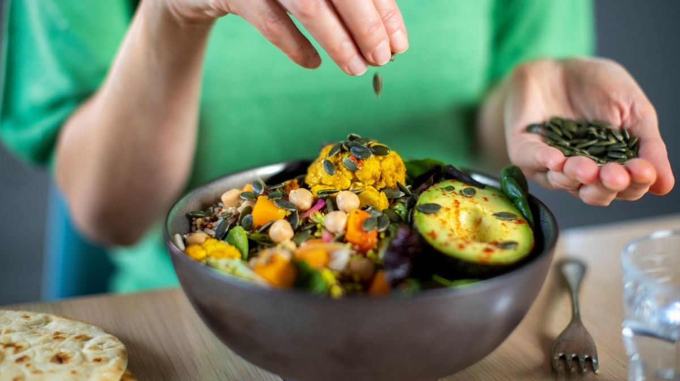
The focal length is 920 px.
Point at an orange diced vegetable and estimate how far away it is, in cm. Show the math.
Pixel: (359, 232)
Opposite edges: (351, 211), (368, 250)
Apparent span = √((368 - 351)² + (250 - 211)²) = 43 px
True span ≈ 2.1 cm
Distance from the camera = focal length × true span / apparent span = 920 × 2.1 / 43 = 44.9 cm
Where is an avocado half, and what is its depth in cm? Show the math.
Pixel: (472, 227)
Opposite edges: (418, 201), (530, 252)
Apparent span = √((530 - 418)² + (252 - 201)²) = 123 px
True span ≈ 6.0 cm
Distance from the camera = focal length × true span / apparent span = 920 × 6.0 / 123 = 44.9 cm
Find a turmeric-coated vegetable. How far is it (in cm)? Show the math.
Pixel: (212, 249)
Opposite edges: (184, 249), (240, 251)
Apparent span = √((240 - 184)² + (251 - 249)²) = 56 px
True span ≈ 2.6 cm
Distance from the camera = focal length × true span / apparent span = 920 × 2.6 / 56 = 42.7 cm
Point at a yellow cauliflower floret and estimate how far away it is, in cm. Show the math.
Pixel: (359, 177)
Opposite edges: (306, 173), (405, 170)
Apparent span = √((405 - 306)² + (173 - 170)²) = 99 px
True span ≈ 5.2 cm
Distance from the camera = focal length × true span / apparent span = 920 × 5.2 / 99 = 48.3 cm
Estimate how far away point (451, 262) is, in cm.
42.5
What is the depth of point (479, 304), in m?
0.394
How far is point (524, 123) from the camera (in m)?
0.565
